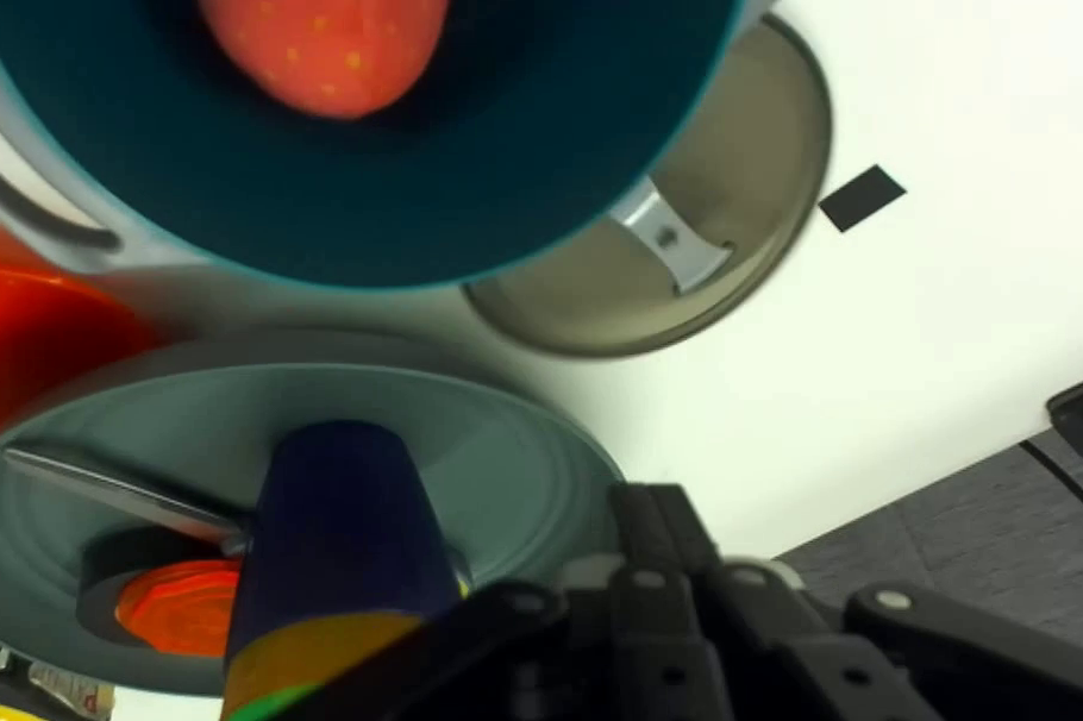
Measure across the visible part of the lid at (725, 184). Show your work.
Physical span ≈ 11.5 cm
Endpoints: (540, 350), (828, 93)
Apparent span = sqrt((828 - 540)^2 + (350 - 93)^2) = 386 px
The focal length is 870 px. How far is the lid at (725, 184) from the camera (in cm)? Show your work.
Distance from the camera = focal length * physical span / apparent span = 870 * 11.5 / 386 = 25.9 cm
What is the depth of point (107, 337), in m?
0.260
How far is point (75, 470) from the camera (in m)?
0.291
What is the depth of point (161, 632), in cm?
34.6
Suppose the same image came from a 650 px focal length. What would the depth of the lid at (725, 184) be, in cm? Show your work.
Distance from the camera = focal length * physical span / apparent span = 650 * 11.5 / 386 = 19.4 cm
